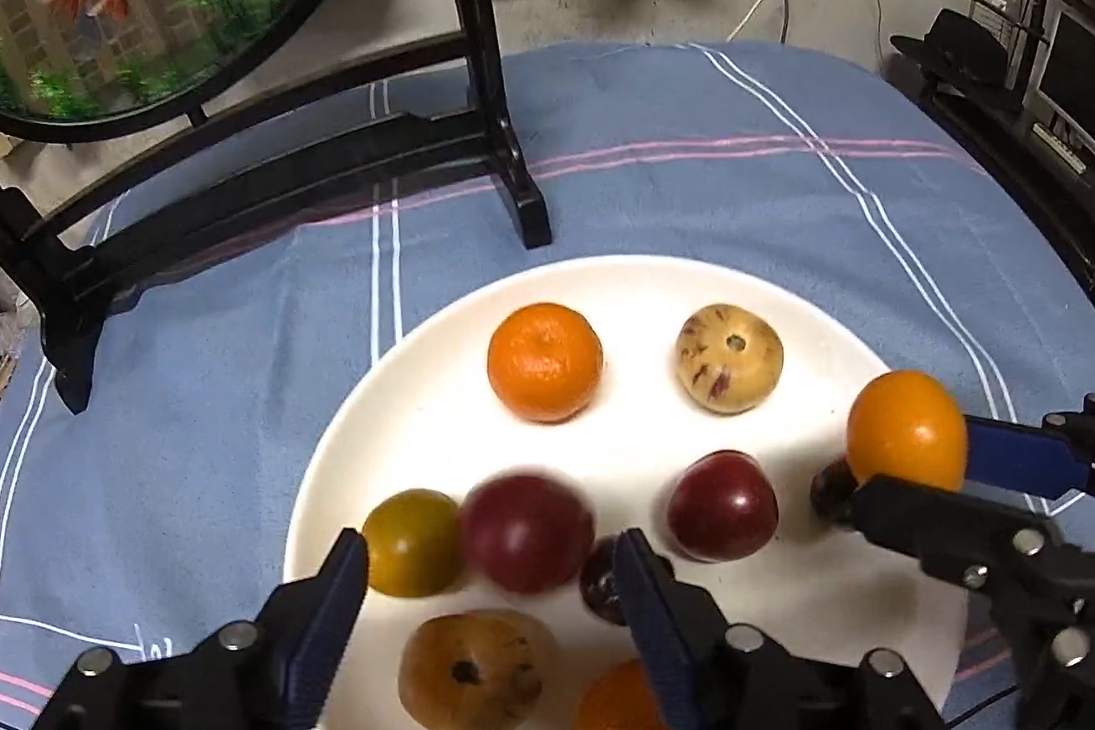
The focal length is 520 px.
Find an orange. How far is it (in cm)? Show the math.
Location: (547, 355)
Edges: (531, 420), (556, 304)
Apparent size = √((556 − 531)² + (420 − 304)²) = 119 px
True size ≈ 4.6 cm
Distance from the camera = focal length × true size ÷ apparent size = 520 × 4.6 ÷ 119 = 20.1 cm
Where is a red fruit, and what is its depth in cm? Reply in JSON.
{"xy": [528, 532], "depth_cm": 14.1}
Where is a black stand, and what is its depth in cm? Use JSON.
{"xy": [77, 290], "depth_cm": 29.1}
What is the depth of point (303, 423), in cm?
23.5
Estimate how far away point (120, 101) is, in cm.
20.2
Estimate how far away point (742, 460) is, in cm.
15.5
